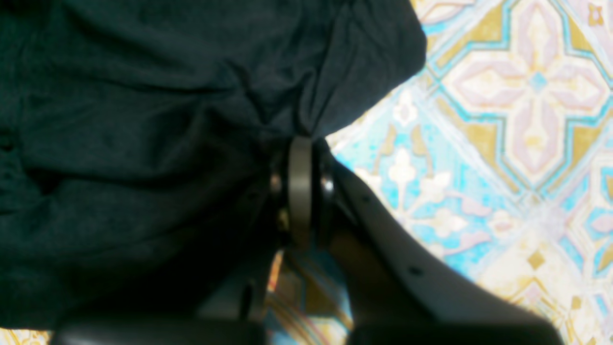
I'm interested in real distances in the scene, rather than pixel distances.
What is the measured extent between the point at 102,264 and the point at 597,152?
0.762 ft

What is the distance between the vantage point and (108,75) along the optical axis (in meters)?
0.113

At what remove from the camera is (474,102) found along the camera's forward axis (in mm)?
122

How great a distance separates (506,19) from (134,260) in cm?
20.2

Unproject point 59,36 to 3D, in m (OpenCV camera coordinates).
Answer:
(-0.107, -0.059, 0.112)

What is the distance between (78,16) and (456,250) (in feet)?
0.645

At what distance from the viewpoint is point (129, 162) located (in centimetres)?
11.2

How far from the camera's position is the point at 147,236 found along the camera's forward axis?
0.115 meters

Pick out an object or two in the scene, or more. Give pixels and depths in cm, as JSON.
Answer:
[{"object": "patterned table", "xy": [503, 120], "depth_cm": 12.1}, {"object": "shirt", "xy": [143, 143], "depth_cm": 11.3}]

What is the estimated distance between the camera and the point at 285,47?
0.375 feet

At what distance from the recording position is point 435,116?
122 millimetres

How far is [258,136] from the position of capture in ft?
0.372

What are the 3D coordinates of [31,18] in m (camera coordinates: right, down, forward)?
(-0.120, -0.067, 0.111)

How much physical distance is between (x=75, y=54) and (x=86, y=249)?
85mm

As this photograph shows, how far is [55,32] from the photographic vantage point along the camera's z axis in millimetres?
112
